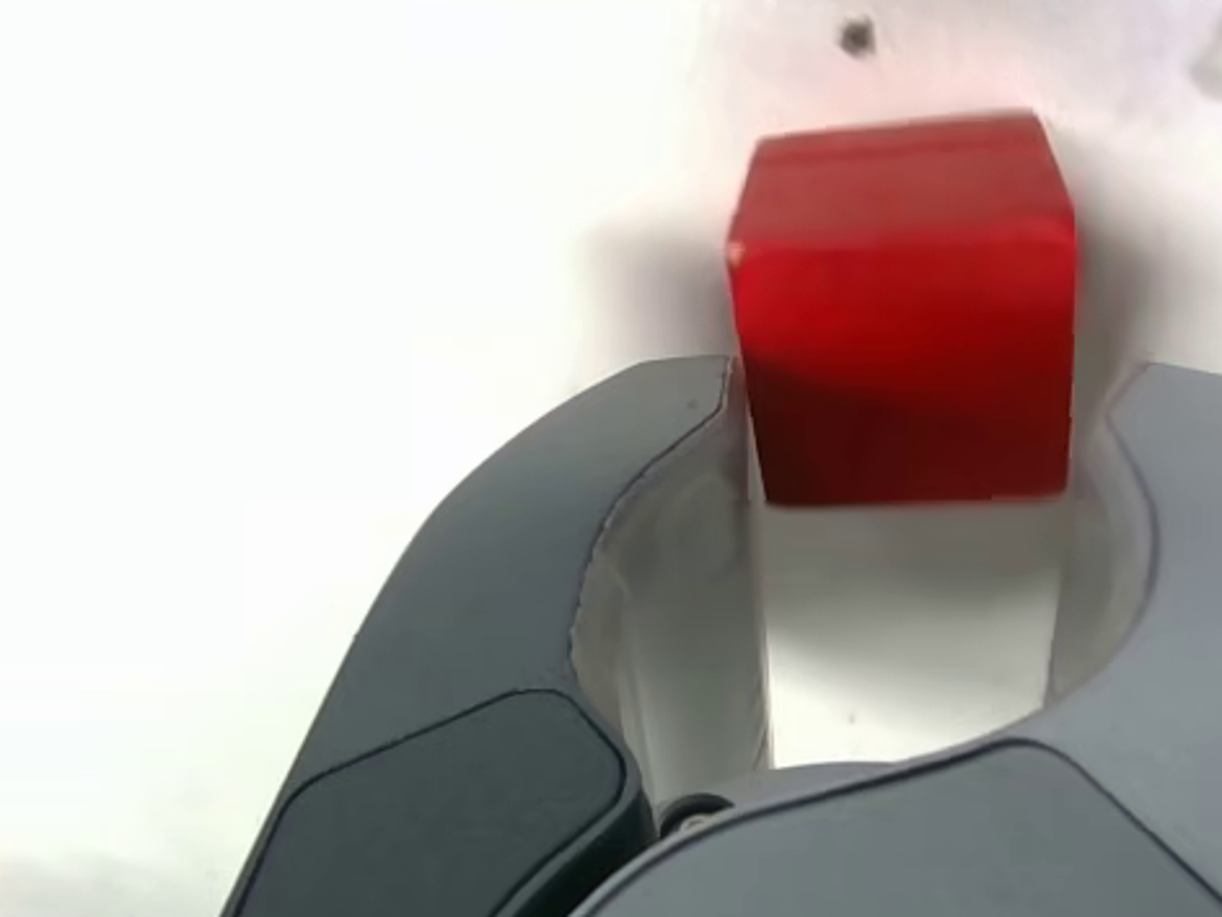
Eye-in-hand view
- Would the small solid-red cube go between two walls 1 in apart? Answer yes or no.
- no
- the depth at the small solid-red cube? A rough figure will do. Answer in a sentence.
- That's 5 in.
